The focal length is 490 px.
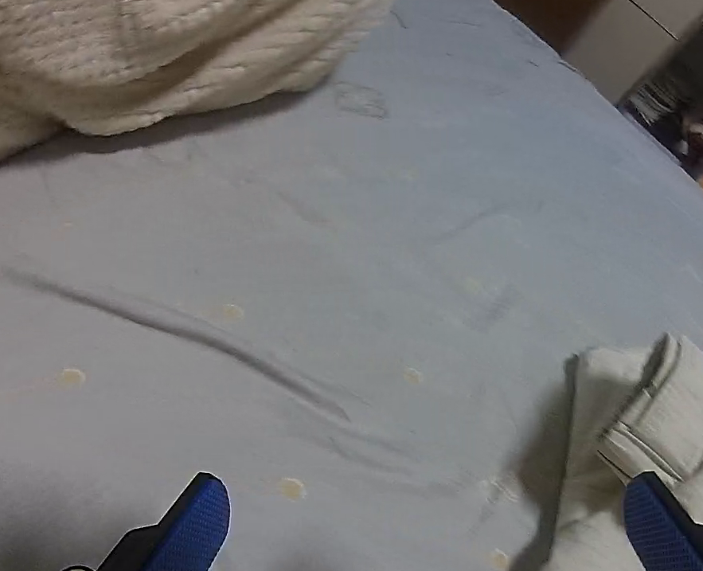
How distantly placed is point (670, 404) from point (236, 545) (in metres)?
0.245

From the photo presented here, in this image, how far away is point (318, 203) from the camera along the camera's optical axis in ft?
1.268

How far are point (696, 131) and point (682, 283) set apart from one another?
50.64 inches

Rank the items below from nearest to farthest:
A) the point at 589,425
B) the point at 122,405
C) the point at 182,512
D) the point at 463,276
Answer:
the point at 182,512 → the point at 122,405 → the point at 589,425 → the point at 463,276

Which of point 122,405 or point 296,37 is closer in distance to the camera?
point 122,405

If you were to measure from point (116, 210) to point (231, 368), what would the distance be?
0.141m

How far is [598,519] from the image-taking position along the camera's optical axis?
0.785 feet

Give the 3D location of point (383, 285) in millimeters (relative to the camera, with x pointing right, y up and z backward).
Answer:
(23, 0, -353)

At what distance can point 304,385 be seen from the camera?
0.277 metres

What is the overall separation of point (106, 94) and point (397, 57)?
1.401 feet

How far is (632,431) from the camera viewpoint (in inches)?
8.99

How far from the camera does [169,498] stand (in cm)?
21.1

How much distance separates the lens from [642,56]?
1174 mm

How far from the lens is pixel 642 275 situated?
0.514m

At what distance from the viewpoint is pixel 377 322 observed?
1.079 ft

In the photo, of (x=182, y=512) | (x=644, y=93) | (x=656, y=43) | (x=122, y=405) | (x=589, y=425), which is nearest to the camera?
(x=182, y=512)

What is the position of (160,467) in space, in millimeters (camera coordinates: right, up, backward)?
(-97, -85, -219)

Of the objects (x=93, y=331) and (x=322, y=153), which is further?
(x=322, y=153)

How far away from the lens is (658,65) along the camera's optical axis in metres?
1.172

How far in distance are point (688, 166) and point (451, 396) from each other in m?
1.640

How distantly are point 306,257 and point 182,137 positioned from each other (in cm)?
15.3

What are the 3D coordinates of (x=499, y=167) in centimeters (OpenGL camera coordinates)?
(16.1, 13.5, -52.5)

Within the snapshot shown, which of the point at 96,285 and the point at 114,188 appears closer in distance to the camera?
the point at 96,285
